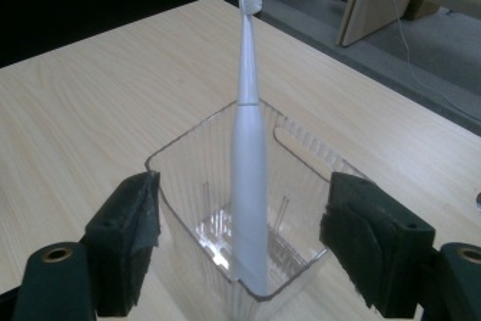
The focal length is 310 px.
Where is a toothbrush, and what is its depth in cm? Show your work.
Pixel: (249, 175)
Edges: (232, 147), (265, 147)
Span in the image = 265 - 232 = 33 px
True span ≈ 2.1 cm
Distance = focal length * true span / span in the image = 310 * 2.1 / 33 = 19.7 cm
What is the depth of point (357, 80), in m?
0.419
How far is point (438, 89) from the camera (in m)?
1.373
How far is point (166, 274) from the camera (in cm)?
25.5
